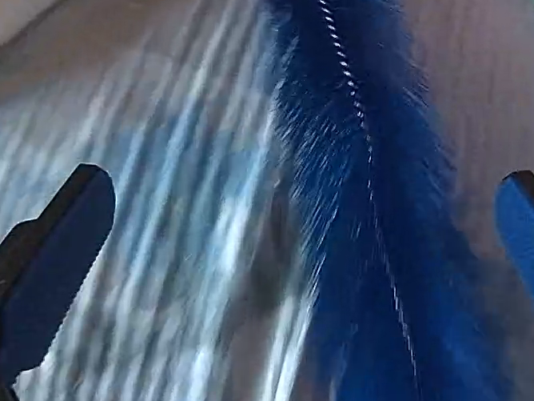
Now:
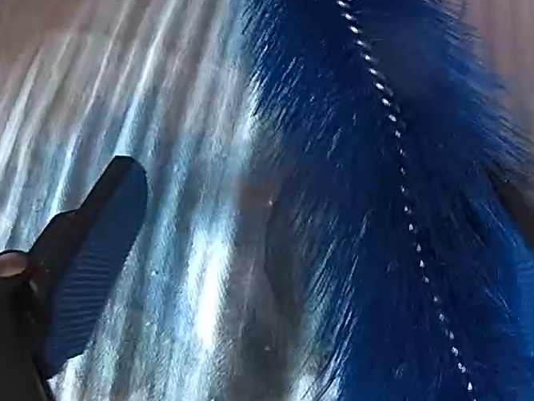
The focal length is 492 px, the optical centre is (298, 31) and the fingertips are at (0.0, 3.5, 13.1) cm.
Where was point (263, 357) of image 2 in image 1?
[264, 282]
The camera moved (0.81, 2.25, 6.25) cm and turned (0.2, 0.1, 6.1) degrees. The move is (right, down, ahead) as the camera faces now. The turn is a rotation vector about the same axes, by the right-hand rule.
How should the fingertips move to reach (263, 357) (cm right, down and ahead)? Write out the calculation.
In image 1: (264, 282)
Lens distortion: too large to triangulate
Depth by eye ≈ 8.6 cm
Right of the camera ≈ -0.7 cm
Down from the camera ≈ 6.8 cm
From the fingertips = (right, down, depth) − fingertips = (-0.7, 6.8, 8.6) − (0.0, 3.5, 13.1) = (-0.7, 3.3, -4.5) cm
Between the fingers? no
